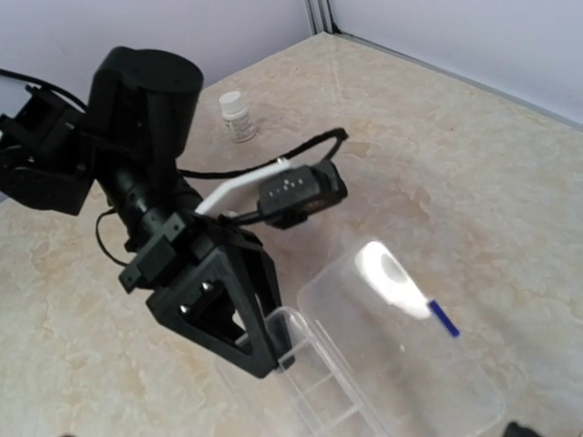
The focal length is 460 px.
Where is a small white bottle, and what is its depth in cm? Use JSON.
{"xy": [235, 111], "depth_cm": 57.1}
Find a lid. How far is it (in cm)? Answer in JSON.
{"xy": [381, 368], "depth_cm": 32.9}
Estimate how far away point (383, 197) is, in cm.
46.0
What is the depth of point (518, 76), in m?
0.55
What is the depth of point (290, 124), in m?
0.60
